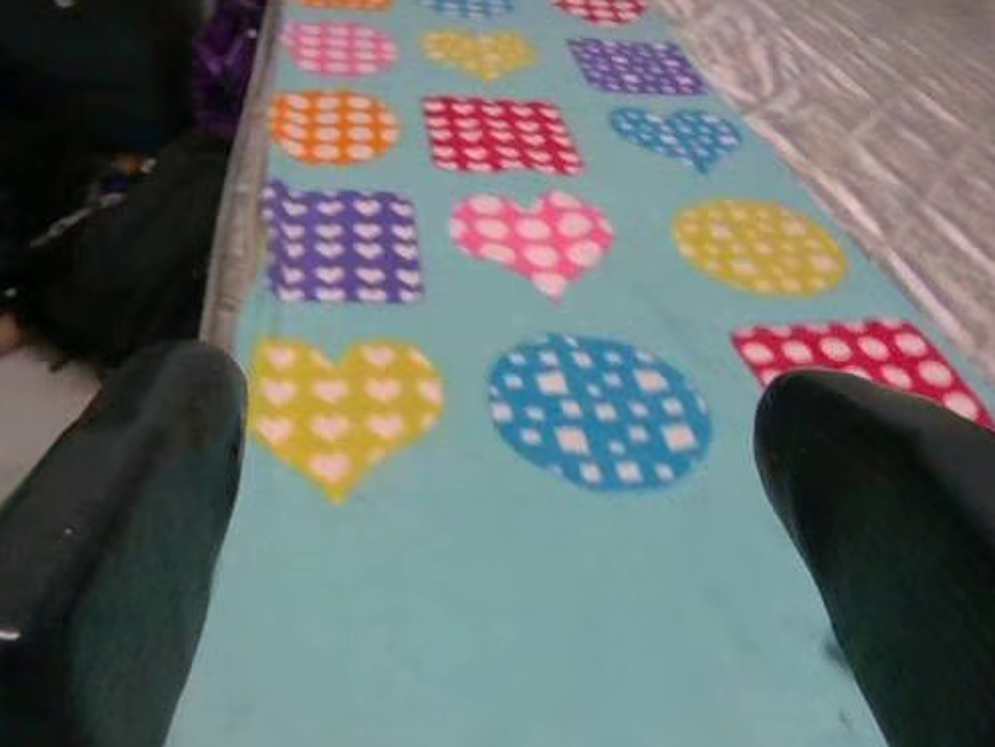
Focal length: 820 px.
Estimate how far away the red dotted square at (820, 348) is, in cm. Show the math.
Physical size ≈ 14.8 cm
Edge pixels: (736, 332), (962, 377)
Size in pixels = √((962 − 736)² + (377 − 332)²) = 230 px
Depth = focal length × physical size ÷ size in pixels = 820 × 14.8 ÷ 230 = 52.8 cm
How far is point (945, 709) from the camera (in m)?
0.068
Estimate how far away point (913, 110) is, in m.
0.884
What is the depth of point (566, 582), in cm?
39.4
